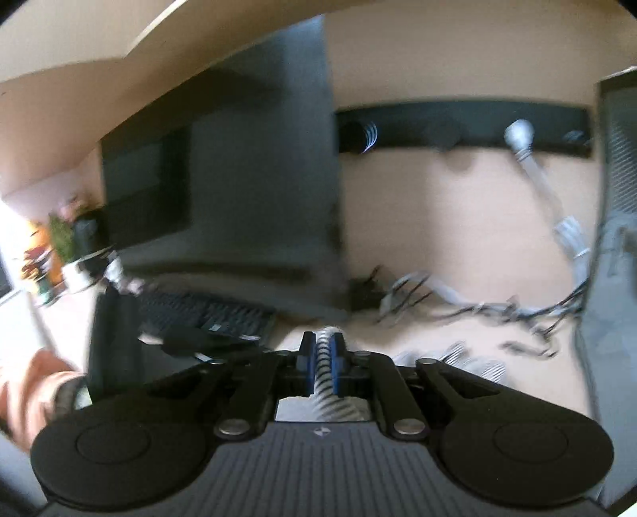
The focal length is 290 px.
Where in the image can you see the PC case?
[613,239]

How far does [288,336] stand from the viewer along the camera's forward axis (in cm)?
54.7

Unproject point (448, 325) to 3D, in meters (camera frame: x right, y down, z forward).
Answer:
(0.235, 0.092, 0.503)

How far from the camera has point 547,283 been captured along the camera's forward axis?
1.341 ft

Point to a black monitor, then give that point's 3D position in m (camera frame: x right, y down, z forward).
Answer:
(239, 179), at (-0.125, -0.150, 0.441)

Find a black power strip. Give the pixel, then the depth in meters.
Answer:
[458, 127], 0.394 meters

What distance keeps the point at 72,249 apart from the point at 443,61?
1.302 metres

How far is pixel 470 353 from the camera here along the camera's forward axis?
433 millimetres

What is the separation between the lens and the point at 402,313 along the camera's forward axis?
56.1 cm

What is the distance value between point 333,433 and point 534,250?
510 mm

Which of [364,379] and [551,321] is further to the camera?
[551,321]

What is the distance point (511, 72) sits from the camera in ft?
0.976

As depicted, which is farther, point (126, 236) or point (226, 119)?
point (126, 236)

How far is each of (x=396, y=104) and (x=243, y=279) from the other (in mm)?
410

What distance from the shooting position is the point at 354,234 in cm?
59.9

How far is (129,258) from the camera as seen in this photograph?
2.281 feet

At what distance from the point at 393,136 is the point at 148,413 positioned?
528 mm

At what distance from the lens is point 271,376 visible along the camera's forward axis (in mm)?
80

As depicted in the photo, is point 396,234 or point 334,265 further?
point 396,234

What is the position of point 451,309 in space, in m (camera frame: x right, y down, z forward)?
(0.258, 0.068, 0.540)
